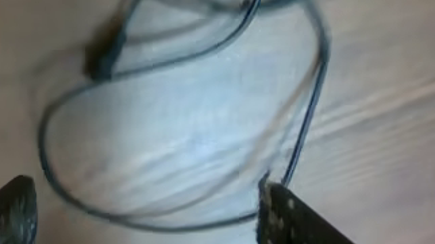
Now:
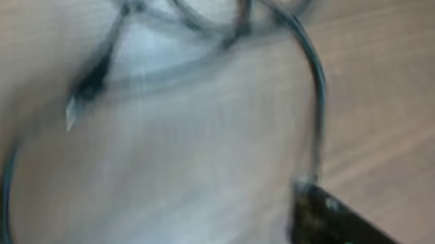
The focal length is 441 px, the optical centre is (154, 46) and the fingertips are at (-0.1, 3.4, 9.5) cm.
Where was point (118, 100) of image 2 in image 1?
[131, 68]
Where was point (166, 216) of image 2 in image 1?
[175, 154]
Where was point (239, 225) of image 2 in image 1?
[236, 162]
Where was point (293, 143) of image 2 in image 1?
[292, 99]
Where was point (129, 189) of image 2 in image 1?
[143, 135]
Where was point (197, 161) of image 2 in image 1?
[202, 114]
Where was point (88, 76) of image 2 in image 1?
[103, 50]
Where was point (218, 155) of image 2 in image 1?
[221, 109]
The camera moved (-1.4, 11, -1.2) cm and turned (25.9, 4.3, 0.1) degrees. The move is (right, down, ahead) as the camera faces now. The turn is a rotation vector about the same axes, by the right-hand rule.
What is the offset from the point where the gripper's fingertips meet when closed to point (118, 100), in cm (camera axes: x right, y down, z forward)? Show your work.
Same point in image 1: (131, 68)
Lens distortion: small
With the camera's turn undone = (131, 68) rotated by (-25.9, -4.3, -0.1) degrees = (92, 289)
Parallax in y = 289 - 100 = 189 px
Pixels from centre = 289 - 46 = 243 px
Depth = (focal length * move down - pixels from centre * move ahead) / parallax = (441 * 11 - 243 * (-1.2)) / 189 = (4851 - (-291.6)) / 189 = 5142.6 / 189 = 27.2 cm
Right of the camera = (x - centre x) * depth / focal length = (118 - 154) * 27.2 / 441 = -2.2 cm
Down from the camera = (y - centre y) * depth / focal length = (100 - 46) * 27.2 / 441 = 3.3 cm
From the fingertips = (right, down, depth) - fingertips = (-2.2, 3.3, 27.2) - (-0.1, 3.4, 9.5) = (-2.1, -0.1, 17.7) cm
Between the fingers? no
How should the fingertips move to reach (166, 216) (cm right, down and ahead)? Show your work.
Same point in image 1: (175, 154)
Lens distortion: small
With the camera's turn undone = (175, 154) rotated by (-25.9, -4.3, -0.1) degrees = (143, 411)
Parallax in y = 411 - 216 = 195 px
Pixels from centre = 411 - 46 = 365 px
Depth = (focal length * move down - pixels from centre * move ahead) / parallax = (441 * 11 - 365 * (-1.2)) / 195 = (4851 - (-438)) / 195 = 5289 / 195 = 27.1 cm
Right of the camera = (x - centre x) * depth / focal length = (166 - 154) * 27.1 / 441 = 0.7 cm
Down from the camera = (y - centre y) * depth / focal length = (216 - 46) * 27.1 / 441 = 10.4 cm
From the fingertips = (right, down, depth) - fingertips = (0.7, 10.4, 27.1) - (-0.1, 3.4, 9.5) = (0.8, 7.0, 17.6) cm
Between the fingers? no
